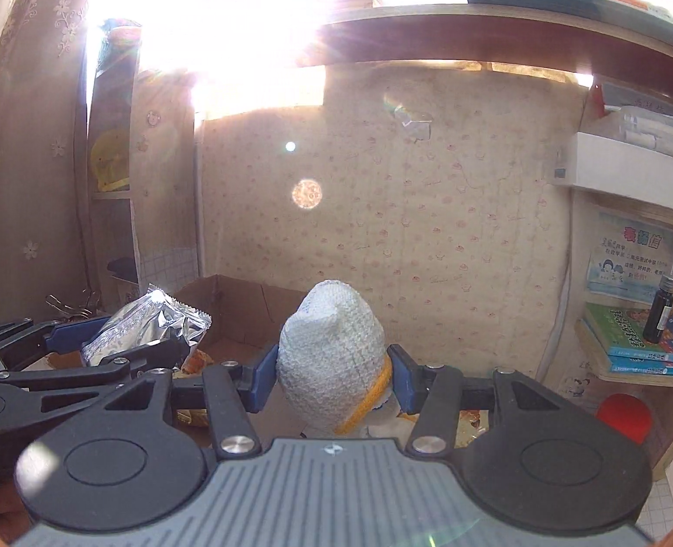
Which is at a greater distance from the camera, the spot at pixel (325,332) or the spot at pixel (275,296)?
spot at pixel (275,296)
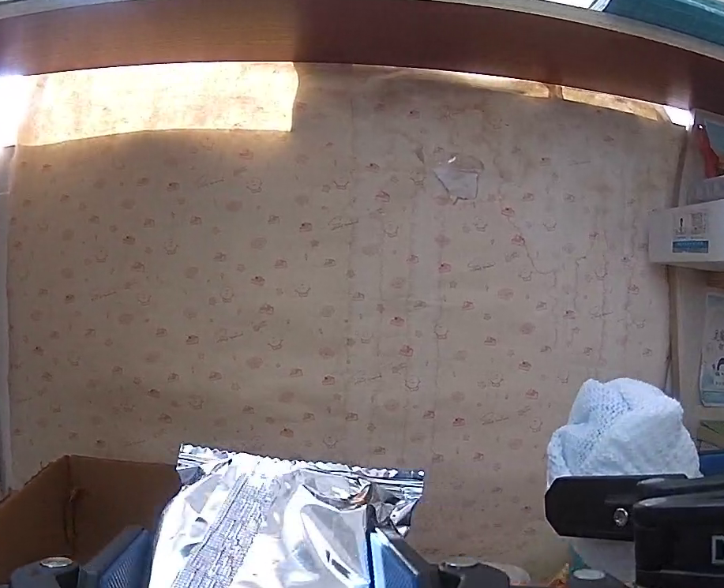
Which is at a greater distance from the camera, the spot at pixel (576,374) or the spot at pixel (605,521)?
spot at pixel (576,374)
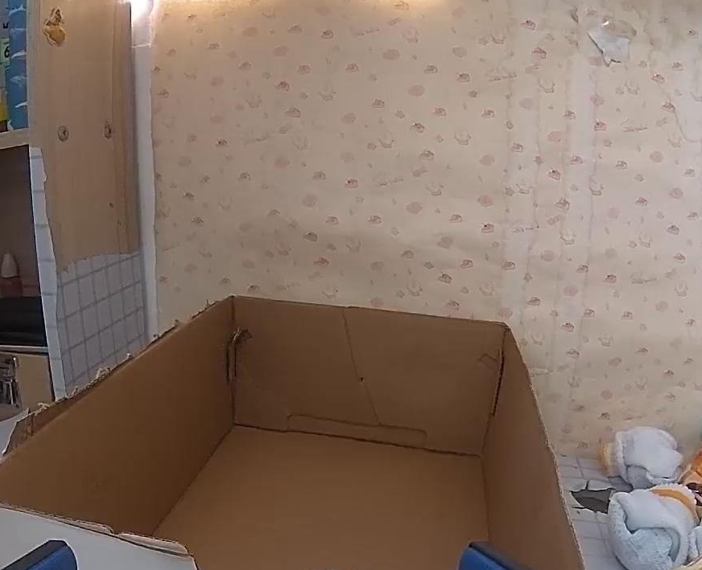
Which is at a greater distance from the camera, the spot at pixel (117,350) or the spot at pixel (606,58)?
spot at pixel (117,350)
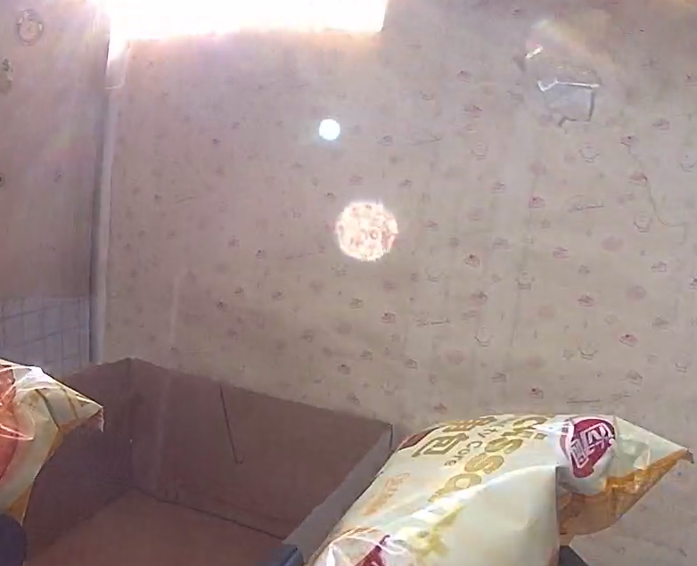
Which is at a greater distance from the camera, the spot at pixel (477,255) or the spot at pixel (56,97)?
spot at pixel (56,97)
